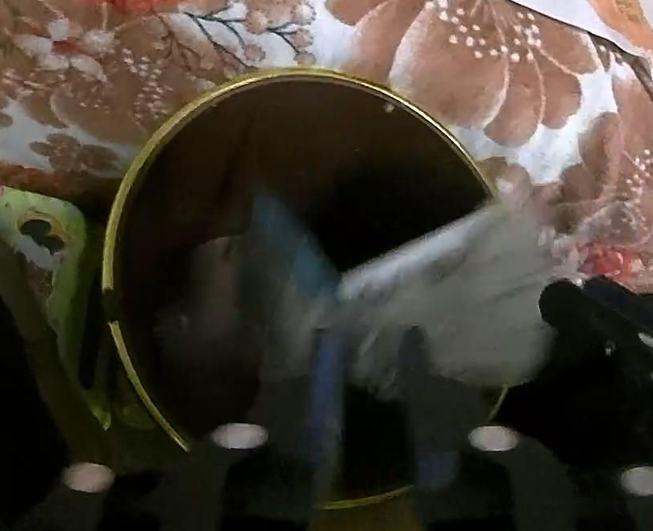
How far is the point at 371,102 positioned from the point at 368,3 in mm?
65

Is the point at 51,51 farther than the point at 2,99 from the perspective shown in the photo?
No

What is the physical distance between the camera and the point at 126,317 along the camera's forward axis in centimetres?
21.5

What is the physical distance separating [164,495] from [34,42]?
31.0cm

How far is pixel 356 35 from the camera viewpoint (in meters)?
0.260

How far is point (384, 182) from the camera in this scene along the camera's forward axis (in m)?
0.362

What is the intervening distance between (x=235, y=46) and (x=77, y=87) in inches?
5.26

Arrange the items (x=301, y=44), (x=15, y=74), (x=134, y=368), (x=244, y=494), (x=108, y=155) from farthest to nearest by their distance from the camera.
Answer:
(x=108, y=155)
(x=15, y=74)
(x=301, y=44)
(x=134, y=368)
(x=244, y=494)

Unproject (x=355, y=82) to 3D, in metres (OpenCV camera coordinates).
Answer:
(0.016, -0.110, 0.284)

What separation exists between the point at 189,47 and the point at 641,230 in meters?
0.417

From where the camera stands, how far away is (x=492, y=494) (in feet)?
0.227

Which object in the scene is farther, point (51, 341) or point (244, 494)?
point (51, 341)

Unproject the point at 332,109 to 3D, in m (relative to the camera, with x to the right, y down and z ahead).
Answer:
(0.003, -0.099, 0.304)

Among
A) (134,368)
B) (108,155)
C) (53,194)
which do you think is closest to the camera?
(134,368)

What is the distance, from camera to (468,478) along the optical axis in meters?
0.073

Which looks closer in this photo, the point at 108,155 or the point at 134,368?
the point at 134,368

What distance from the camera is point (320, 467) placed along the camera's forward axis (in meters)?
0.079

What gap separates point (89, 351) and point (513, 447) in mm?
508

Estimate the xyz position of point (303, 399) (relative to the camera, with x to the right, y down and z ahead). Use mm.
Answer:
(-5, 26, 95)

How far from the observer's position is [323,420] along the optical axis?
90 millimetres

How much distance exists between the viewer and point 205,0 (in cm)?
23.3

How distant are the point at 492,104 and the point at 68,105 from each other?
12.11 inches

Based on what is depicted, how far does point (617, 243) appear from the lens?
0.439 m
